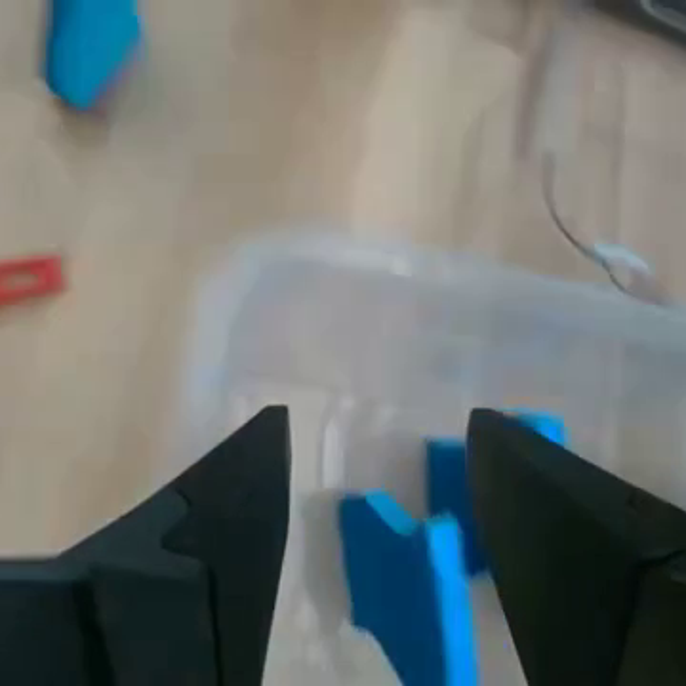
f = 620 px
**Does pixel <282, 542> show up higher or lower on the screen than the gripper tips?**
lower

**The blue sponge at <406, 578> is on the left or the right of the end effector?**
right

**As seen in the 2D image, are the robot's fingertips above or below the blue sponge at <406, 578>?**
above

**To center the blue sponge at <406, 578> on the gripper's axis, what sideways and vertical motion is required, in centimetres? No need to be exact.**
2 right, then 12 down

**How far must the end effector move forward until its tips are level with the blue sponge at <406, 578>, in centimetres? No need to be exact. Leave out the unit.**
10

